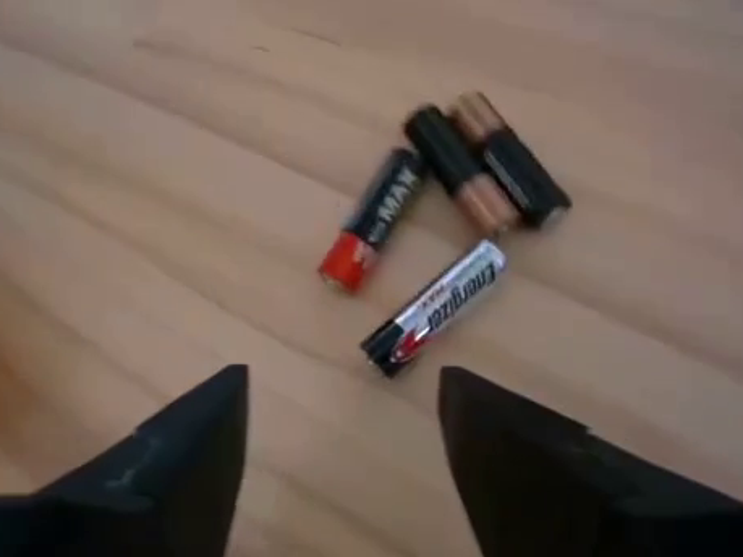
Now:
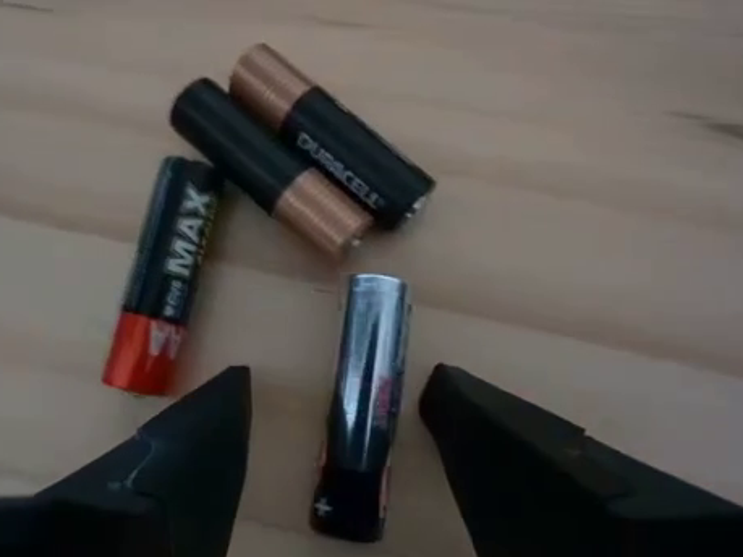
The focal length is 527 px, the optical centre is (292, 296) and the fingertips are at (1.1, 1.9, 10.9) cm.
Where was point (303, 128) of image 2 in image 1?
[490, 149]
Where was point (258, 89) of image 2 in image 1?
[468, 119]
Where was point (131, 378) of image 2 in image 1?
[338, 271]
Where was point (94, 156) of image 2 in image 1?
[345, 138]
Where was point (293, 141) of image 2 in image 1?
[481, 155]
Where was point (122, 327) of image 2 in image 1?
[340, 240]
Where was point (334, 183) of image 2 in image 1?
[500, 186]
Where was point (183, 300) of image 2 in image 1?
[382, 235]
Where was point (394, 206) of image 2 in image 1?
[535, 209]
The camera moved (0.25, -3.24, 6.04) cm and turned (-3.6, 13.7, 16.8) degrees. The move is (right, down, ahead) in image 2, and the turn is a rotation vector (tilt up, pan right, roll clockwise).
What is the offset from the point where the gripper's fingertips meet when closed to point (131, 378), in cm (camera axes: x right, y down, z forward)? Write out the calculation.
Match in image 1: (338, 271)
Lens distortion: small
Without the rotation = (338, 271) rotated by (3.6, -13.7, -16.8) degrees = (199, 244)
Disparity in y = 244 - 378 = -134 px
Pixels from centre = 244 - 296 = -52 px
Depth = (focal length * move down - pixels from centre * move ahead) / disparity = (527 * (-3.24) - (-52) * 6.04) / (-134) = (-1707.48 - (-314.08)) / (-134) = -1393.4 / (-134) = 10.4 cm
Right of the camera = (x - centre x) * depth / focal length = (131 - 292) * 10.4 / 527 = -3.2 cm
Down from the camera = (y - centre y) * depth / focal length = (378 - 296) * 10.4 / 527 = 1.6 cm
From the fingertips = (right, down, depth) - fingertips = (-3.2, 1.6, 10.4) - (1.1, 1.9, 10.9) = (-4.3, -0.3, -0.5) cm
If I closed now, would that point be between the fingertips? maybe
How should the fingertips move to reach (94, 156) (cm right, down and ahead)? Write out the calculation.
Match in image 1: (345, 138)
Lens distortion: small
Without the rotation = (345, 138) rotated by (3.6, -13.7, -16.8) degrees = (165, 109)
Disparity in x = 165 - 94 = 71 px
Pixels from centre = 165 - 292 = -127 px
Depth = (focal length * move right - pixels from centre * move ahead) / disparity = (527 * 0.25 - (-127) * 6.04) / 71 = (131.75 - (-767.08)) / 71 = 898.83 / 71 = 12.7 cm
Right of the camera = (x - centre x) * depth / focal length = (94 - 292) * 12.7 / 527 = -4.8 cm
Down from the camera = (y - centre y) * depth / focal length = (156 - 296) * 12.7 / 527 = -3.4 cm
From the fingertips = (right, down, depth) - fingertips = (-4.8, -3.4, 12.7) - (1.1, 1.9, 10.9) = (-5.9, -5.3, 1.8) cm
If I closed now, would that point be between the fingertips? no
